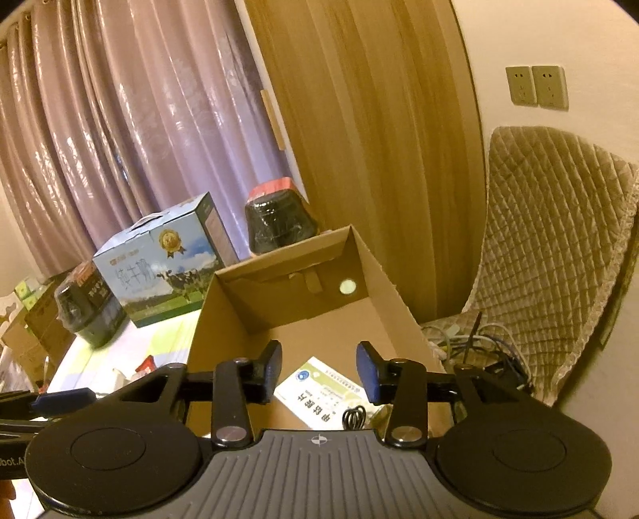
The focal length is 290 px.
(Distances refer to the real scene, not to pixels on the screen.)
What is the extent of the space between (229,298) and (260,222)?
136 mm

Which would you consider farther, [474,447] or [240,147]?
[240,147]

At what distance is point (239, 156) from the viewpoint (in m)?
1.342

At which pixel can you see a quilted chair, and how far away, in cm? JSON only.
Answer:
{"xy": [559, 248], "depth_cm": 44.2}

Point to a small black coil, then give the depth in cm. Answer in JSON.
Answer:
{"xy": [354, 417], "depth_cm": 27.0}

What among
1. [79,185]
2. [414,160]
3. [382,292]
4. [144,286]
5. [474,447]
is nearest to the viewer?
[474,447]

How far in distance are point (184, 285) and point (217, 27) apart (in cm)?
129.4

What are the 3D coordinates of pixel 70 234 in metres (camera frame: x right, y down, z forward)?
(-1.470, -0.247, 1.304)

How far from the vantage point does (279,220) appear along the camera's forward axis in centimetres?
47.9

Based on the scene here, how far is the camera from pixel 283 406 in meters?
0.325

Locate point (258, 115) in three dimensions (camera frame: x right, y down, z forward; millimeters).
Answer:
(-284, -760, 1253)

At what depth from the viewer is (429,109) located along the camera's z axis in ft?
2.014

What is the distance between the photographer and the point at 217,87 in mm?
1157

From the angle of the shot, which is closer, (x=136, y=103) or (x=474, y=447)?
(x=474, y=447)

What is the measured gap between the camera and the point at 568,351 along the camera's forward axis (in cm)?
43.2

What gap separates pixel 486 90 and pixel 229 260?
0.745m

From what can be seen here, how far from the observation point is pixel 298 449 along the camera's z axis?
0.174 ft

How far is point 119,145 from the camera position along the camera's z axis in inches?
45.73

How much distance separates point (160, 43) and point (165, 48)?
0.045 metres
